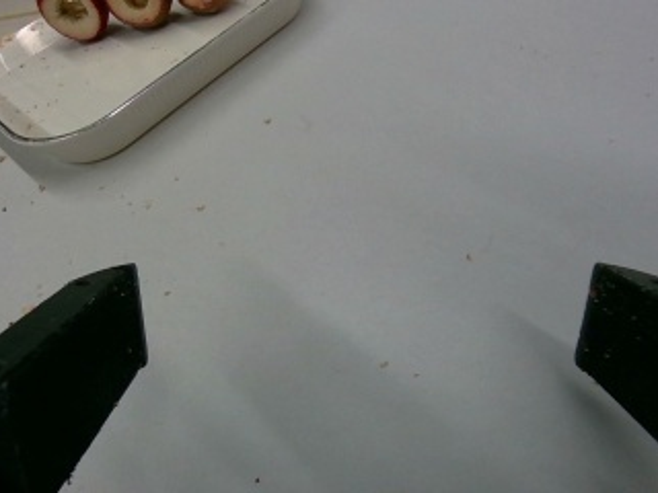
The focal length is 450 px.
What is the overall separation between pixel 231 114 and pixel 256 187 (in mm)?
43

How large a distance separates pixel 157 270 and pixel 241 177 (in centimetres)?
4.2

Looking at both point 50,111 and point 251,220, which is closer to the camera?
point 251,220

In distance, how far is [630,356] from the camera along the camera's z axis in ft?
0.252

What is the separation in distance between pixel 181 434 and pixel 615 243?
0.404 ft

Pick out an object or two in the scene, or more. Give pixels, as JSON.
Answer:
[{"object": "tray", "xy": [120, 97]}]

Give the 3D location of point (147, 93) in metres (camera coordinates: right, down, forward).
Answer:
(-0.066, -0.056, 0.160)

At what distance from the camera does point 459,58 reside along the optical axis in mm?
173

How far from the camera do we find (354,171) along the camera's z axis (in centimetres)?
14.8

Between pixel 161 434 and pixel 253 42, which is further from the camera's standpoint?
pixel 253 42

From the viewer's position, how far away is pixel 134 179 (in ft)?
0.530

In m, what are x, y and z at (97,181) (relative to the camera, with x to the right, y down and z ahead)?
(-0.087, -0.024, 0.164)

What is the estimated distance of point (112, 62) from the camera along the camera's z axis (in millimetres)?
203

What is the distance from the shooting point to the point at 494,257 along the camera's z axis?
0.124m

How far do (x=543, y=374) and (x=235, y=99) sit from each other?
0.477 feet

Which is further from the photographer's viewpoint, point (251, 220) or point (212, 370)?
point (251, 220)

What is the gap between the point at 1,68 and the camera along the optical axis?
0.217m

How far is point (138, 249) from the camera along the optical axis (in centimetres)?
14.3
